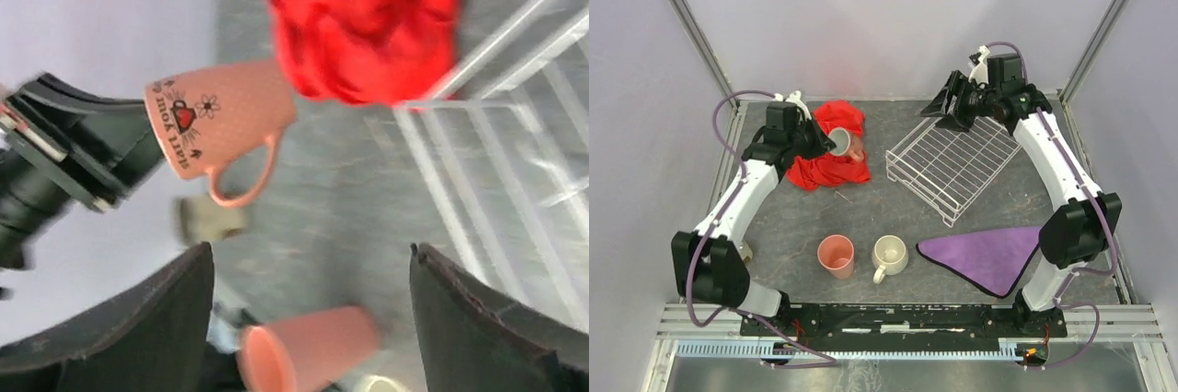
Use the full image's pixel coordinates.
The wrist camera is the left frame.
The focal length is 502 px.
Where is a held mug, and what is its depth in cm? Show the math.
Position in the image: (219, 131)
Endpoints: (164, 153), (294, 116)
Size in pixels = √((294 − 164)² + (153 − 116)²) = 135 px
Physical size ≈ 8.9 cm
Depth = focal length × physical size / size in pixels = 502 × 8.9 / 135 = 33.1 cm
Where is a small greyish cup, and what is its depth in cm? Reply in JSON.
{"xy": [211, 224], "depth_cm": 70.8}
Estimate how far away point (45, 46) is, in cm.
67.9
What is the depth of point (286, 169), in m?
0.648
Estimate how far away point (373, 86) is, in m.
0.449
